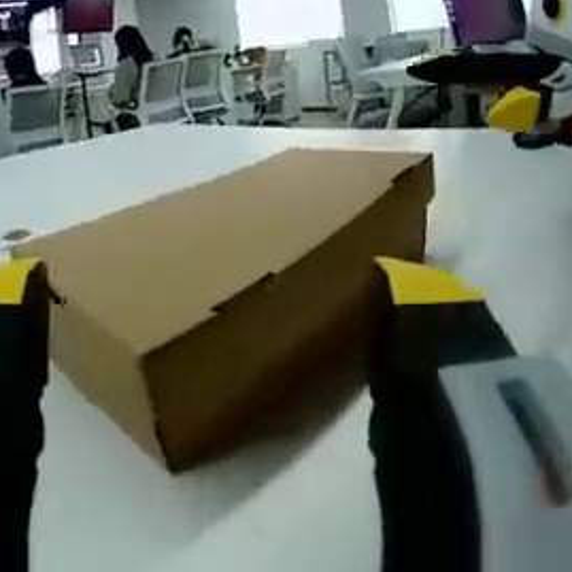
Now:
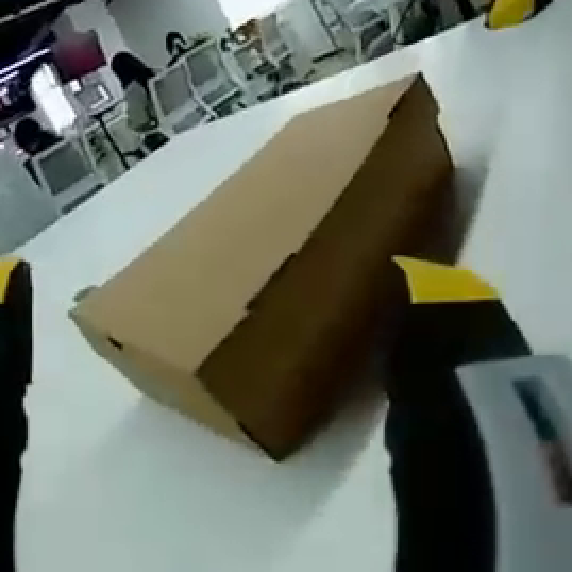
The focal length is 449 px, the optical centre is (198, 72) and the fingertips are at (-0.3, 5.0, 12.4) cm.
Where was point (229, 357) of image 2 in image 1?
[179, 353]
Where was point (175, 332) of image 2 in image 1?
[133, 307]
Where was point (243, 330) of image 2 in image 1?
[204, 330]
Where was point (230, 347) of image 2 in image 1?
[185, 343]
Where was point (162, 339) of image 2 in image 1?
[116, 309]
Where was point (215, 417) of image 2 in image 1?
[129, 411]
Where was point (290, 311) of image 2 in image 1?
[248, 329]
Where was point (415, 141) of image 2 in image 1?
[403, 216]
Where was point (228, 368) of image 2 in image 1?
[172, 364]
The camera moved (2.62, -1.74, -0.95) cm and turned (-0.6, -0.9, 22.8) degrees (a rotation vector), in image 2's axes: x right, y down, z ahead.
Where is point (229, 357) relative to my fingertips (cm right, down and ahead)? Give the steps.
Same point in image 1: (179, 353)
Lens distortion: too large to triangulate
Depth ~ 16.9 cm
Right of the camera ~ 1.4 cm
Down from the camera ~ 12.6 cm
Offset = (right, down, depth) - fingertips = (1.4, 12.6, 16.9) - (-0.3, 5.0, 12.4) = (1.7, 7.6, 4.5) cm
Would the fingertips close on that exact spot? no
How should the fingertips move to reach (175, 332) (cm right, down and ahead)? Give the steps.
Same point in image 1: (133, 307)
Lens distortion: too large to triangulate
Depth ~ 19.4 cm
Right of the camera ~ -1.1 cm
Down from the camera ~ 12.8 cm
Offset = (right, down, depth) - fingertips = (-1.1, 12.8, 19.4) - (-0.3, 5.0, 12.4) = (-0.8, 7.8, 7.0) cm
Would the fingertips close on that exact spot? no
